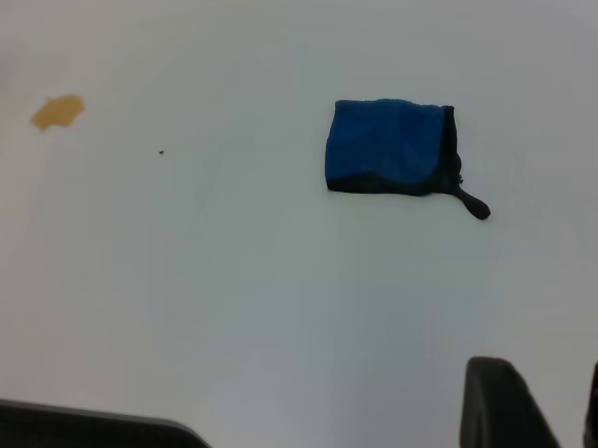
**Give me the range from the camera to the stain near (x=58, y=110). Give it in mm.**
625

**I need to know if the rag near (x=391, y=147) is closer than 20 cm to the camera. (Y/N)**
N

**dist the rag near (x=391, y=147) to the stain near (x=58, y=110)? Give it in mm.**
328

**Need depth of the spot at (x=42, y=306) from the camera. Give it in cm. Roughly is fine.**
51

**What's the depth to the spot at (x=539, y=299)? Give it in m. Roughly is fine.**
0.52

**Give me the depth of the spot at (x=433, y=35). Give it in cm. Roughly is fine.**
69

